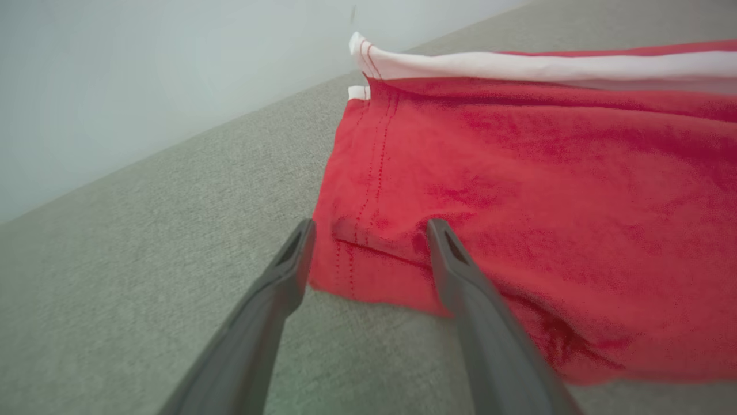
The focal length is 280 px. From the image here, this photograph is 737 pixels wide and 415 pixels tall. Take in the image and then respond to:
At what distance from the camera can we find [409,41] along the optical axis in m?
0.418

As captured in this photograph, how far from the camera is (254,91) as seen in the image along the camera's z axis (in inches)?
14.90

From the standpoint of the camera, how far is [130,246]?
0.157 meters

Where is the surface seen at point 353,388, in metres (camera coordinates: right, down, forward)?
(-0.006, 0.061, 0.102)

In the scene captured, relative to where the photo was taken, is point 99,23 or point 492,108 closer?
point 492,108

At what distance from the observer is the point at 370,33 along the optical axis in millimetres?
391

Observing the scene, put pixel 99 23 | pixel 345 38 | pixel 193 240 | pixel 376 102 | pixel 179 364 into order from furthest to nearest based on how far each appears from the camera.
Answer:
pixel 345 38, pixel 99 23, pixel 376 102, pixel 193 240, pixel 179 364

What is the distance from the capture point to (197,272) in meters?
0.139

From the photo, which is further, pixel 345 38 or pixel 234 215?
pixel 345 38

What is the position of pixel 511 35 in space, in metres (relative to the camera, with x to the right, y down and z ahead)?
(0.137, -0.179, 0.267)

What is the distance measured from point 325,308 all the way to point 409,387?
1.74 inches

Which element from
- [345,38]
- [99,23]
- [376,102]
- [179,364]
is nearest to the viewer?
[179,364]

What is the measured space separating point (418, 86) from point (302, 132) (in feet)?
0.283

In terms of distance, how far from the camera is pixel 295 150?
0.190 metres

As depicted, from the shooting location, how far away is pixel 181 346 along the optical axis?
4.63 inches

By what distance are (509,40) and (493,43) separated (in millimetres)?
14

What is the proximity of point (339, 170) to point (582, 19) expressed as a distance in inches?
12.38

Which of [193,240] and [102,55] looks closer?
[193,240]

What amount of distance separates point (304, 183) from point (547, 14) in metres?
0.334

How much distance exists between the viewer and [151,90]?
32.8cm

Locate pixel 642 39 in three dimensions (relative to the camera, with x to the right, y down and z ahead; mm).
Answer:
(235, -156, 228)

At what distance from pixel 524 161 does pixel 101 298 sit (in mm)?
224

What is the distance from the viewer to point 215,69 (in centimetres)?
33.6
